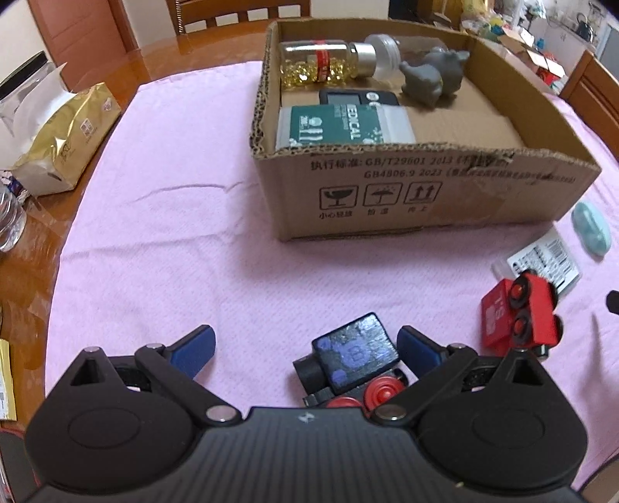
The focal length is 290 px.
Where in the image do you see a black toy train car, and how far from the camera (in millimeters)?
(354, 357), 128 millimeters

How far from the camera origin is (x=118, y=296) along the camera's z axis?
0.172 m

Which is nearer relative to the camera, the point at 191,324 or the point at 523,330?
the point at 523,330

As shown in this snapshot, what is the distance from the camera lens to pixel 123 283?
17.6 centimetres

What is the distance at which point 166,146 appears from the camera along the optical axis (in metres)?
0.237

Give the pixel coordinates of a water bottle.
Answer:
[7, 216]

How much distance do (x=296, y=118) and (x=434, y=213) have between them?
0.340ft

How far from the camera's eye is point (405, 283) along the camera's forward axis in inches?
6.75

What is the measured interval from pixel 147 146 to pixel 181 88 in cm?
11.4

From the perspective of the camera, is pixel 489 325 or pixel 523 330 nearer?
pixel 523 330

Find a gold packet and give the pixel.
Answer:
(61, 139)

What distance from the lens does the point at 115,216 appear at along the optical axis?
0.668ft

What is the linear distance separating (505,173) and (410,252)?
8.1 cm

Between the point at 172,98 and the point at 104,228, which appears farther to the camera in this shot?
the point at 172,98

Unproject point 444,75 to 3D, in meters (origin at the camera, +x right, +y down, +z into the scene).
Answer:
(0.131, -0.174, 0.208)

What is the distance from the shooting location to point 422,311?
0.164 meters

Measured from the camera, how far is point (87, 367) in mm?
71

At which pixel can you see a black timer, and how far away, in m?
(359, 96), 0.215 m

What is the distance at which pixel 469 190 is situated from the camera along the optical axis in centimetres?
14.6

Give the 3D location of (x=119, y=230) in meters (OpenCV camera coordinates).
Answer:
(-0.151, -0.024, 0.197)

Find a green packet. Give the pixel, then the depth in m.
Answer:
(339, 128), 0.156 m

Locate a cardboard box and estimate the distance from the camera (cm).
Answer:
(426,201), 15.5 cm

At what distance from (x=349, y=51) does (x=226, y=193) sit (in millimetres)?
183
